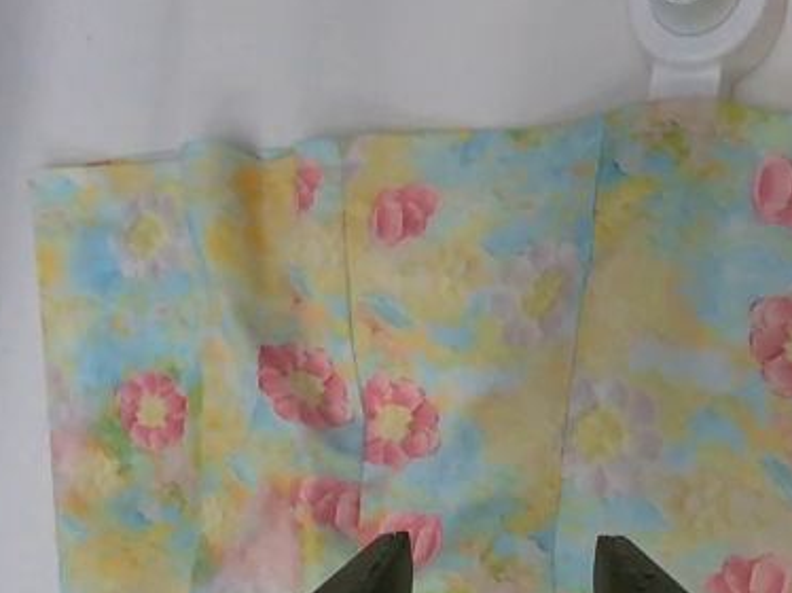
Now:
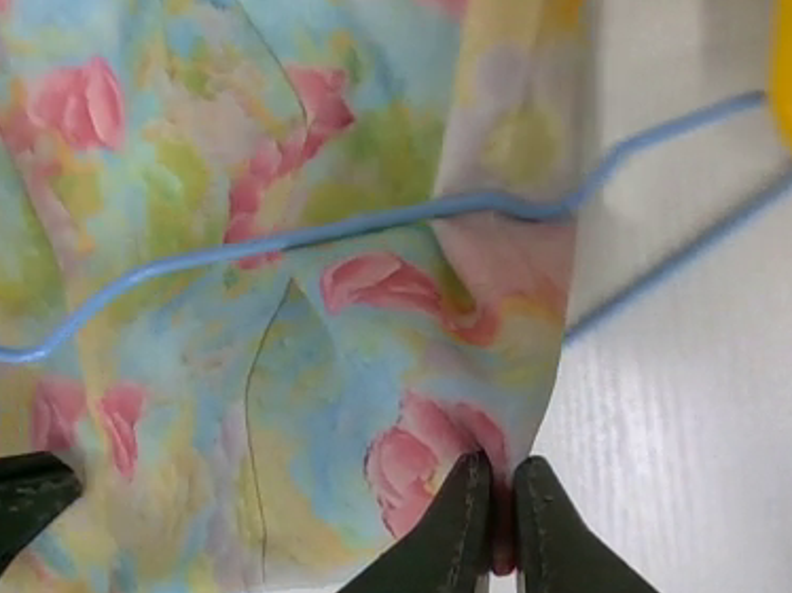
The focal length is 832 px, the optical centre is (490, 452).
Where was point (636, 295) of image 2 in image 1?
out of view
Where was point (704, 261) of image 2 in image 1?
out of view
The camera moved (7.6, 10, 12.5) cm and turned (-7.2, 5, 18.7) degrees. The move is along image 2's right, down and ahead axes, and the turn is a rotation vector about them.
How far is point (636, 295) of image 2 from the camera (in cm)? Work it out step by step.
Same point in image 1: out of view, so can't triangulate
Depth ≈ 23.9 cm
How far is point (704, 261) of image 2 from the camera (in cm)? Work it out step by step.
Same point in image 1: out of view, so can't triangulate
Depth ≈ 23.3 cm
